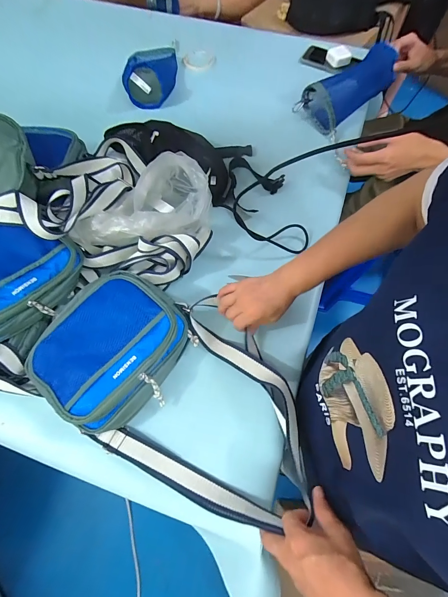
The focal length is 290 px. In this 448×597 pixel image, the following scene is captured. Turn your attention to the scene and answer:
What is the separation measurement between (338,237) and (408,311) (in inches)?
7.80

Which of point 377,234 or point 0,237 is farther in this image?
point 0,237

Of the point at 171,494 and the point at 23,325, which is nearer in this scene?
the point at 171,494

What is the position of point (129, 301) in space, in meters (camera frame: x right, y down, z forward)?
(-0.138, 0.004, 0.429)

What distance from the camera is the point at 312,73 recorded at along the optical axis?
2.703 ft

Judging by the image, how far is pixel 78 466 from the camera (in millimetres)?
427

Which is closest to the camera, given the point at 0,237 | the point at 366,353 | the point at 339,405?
the point at 366,353

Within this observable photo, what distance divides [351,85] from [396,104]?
1.345m

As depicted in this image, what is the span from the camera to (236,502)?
38.8cm

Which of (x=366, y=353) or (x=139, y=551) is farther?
(x=139, y=551)

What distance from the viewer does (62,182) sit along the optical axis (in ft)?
1.824

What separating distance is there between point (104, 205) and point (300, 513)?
1.789 ft

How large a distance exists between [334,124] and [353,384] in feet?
2.069

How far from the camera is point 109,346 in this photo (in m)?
0.412

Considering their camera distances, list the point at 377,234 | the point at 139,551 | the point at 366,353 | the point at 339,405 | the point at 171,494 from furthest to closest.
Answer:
1. the point at 139,551
2. the point at 171,494
3. the point at 377,234
4. the point at 339,405
5. the point at 366,353

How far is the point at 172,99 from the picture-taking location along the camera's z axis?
2.469ft

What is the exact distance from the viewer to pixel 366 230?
36.9cm

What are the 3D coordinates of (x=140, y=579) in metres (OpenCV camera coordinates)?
(-0.257, 0.865, 0.898)

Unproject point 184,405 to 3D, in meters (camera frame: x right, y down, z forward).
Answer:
(-0.063, 0.169, 0.460)

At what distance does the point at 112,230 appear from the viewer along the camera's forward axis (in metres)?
0.480

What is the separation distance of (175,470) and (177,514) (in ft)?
0.199

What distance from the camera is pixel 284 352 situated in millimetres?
490

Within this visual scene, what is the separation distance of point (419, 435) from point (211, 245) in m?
0.462
